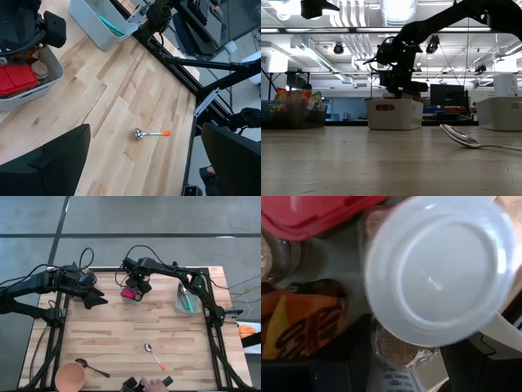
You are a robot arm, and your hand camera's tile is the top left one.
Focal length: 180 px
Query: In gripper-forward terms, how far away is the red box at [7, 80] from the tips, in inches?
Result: Something like 7.1 in.
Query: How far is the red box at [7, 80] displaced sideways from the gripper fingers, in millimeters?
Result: 212 mm to the left, roughly.
